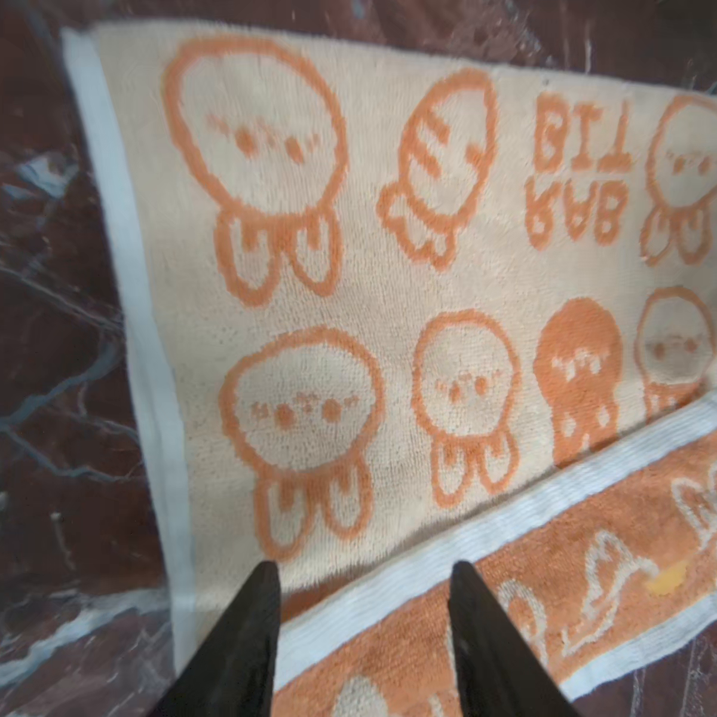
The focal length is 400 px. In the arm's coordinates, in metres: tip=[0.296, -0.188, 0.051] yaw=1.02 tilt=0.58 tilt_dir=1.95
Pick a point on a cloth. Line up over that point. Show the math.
Cloth: at (433, 255)
Going straight down, the gripper lands at: (321, 531)
Gap right in the picture ≈ 0.041 m
Gap up in the picture ≈ 0.084 m
Picture right, in the arm's axes = (cos(yaw), sin(yaw)) = (cos(1.02), sin(1.02)) = (0.523, 0.852)
Picture up, in the arm's axes = (-sin(yaw), cos(yaw)) = (-0.852, 0.523)
Move = gap right · picture right + gap up · picture up = 0.041 · (0.523, 0.852) + 0.084 · (-0.852, 0.523) = (-0.050, 0.079) m
Target = tip + move = (0.296, -0.188) + (-0.050, 0.079) = (0.246, -0.109) m
Length of the move = √((-0.050)² + 0.079²) = 0.093 m
Already lined up (within 0.02 m)? 0.093 ≥ 0.02, so no
